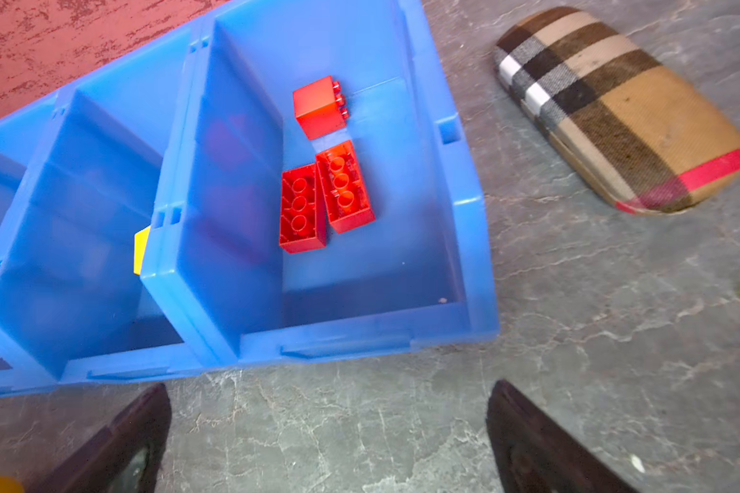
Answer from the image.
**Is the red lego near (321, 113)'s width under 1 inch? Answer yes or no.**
no

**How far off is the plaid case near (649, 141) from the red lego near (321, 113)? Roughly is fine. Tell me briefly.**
~8 inches

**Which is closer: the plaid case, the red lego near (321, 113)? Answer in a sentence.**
The plaid case is closer.

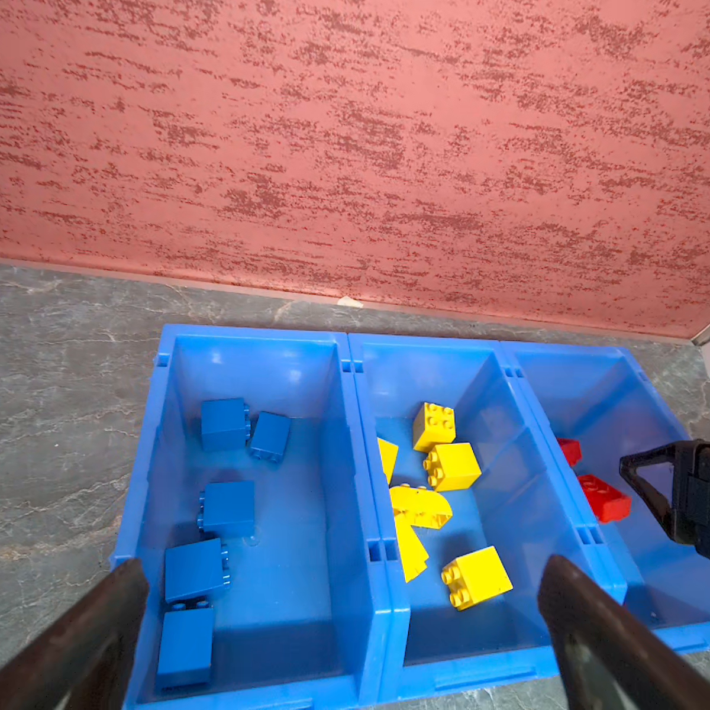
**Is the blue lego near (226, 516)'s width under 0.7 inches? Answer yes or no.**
no

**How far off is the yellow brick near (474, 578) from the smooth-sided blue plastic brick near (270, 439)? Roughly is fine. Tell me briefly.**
~8 inches

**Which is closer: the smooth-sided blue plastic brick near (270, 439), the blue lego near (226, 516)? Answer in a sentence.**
The blue lego is closer.

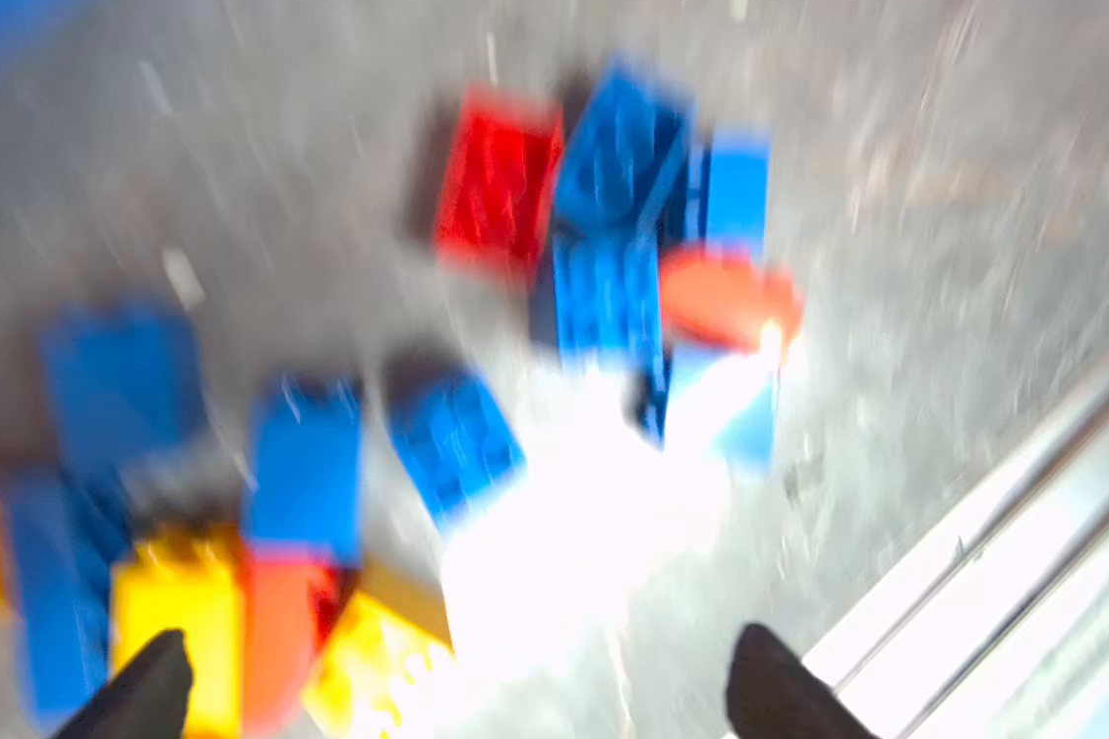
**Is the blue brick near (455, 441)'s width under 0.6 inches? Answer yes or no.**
no

